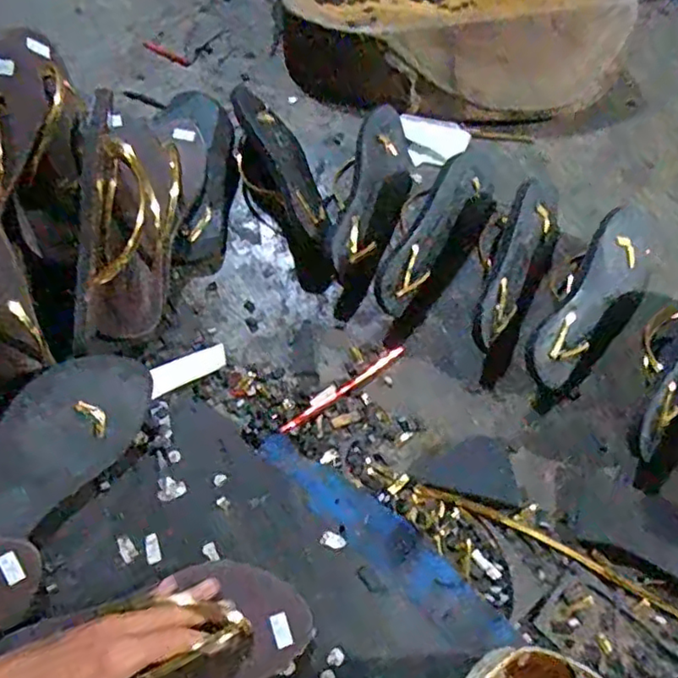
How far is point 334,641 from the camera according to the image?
49.7cm

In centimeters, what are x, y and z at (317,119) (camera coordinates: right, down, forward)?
(-3.0, -30.9, 86.8)

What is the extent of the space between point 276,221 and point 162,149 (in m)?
0.151

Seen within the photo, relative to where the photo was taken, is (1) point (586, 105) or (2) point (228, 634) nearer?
(2) point (228, 634)

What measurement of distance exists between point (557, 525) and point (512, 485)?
2.06 inches

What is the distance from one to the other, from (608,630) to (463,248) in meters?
0.405

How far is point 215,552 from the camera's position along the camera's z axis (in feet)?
1.746

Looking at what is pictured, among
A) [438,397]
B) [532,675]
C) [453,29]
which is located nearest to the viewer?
[532,675]

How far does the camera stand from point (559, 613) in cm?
53.8

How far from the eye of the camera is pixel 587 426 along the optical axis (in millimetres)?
620

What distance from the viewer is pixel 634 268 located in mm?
676

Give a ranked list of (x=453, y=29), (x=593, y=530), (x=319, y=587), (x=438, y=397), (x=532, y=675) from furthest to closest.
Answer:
1. (x=453, y=29)
2. (x=438, y=397)
3. (x=593, y=530)
4. (x=319, y=587)
5. (x=532, y=675)

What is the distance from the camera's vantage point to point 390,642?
506 mm

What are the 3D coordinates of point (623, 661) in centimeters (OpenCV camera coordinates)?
(24.0, 27.2, 52.1)

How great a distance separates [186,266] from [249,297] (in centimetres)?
7.8

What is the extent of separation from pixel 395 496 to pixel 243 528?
0.471 feet

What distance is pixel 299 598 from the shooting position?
1.655 feet

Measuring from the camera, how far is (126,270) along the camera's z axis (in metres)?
0.630

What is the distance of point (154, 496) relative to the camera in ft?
1.816

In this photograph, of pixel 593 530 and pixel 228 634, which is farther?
pixel 593 530

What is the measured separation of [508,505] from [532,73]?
1.930ft

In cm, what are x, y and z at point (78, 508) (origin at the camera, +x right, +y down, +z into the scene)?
(-22.5, 14.6, 53.2)

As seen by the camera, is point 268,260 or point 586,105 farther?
point 586,105
